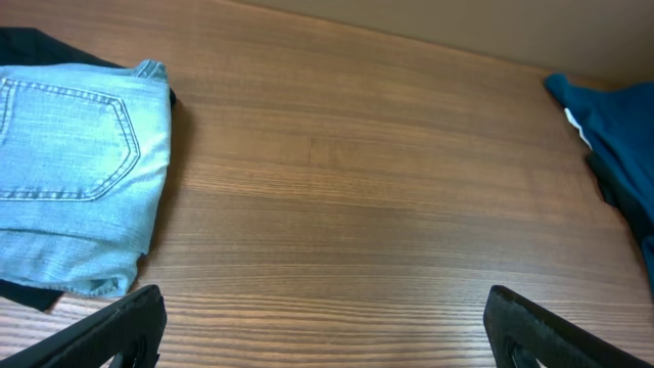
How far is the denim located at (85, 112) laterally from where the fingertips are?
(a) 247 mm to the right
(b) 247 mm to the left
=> b
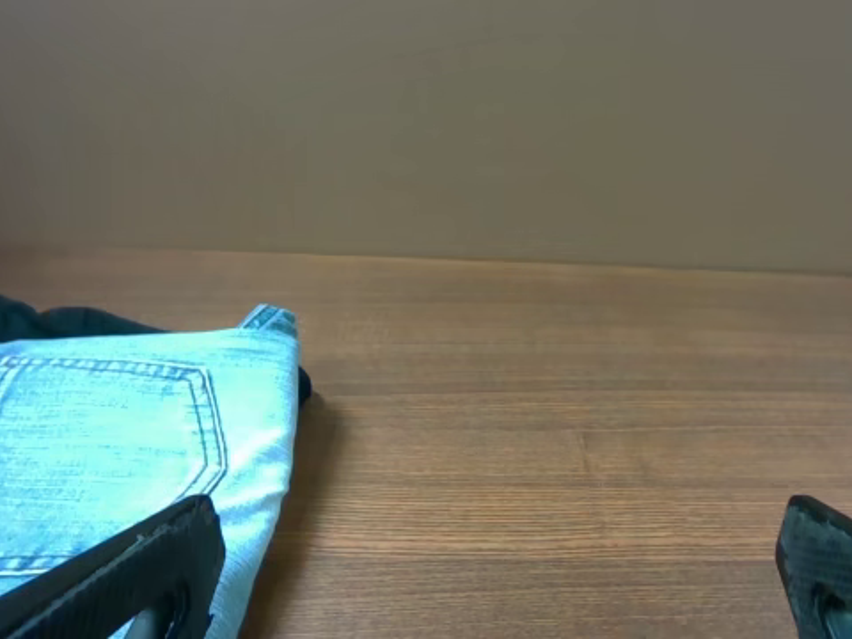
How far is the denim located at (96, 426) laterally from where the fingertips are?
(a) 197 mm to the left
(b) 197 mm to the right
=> a
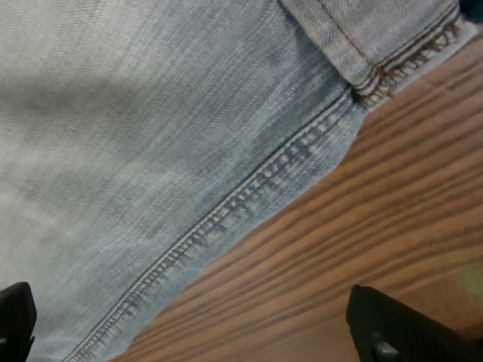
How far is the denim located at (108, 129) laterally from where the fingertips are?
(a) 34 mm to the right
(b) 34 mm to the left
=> b
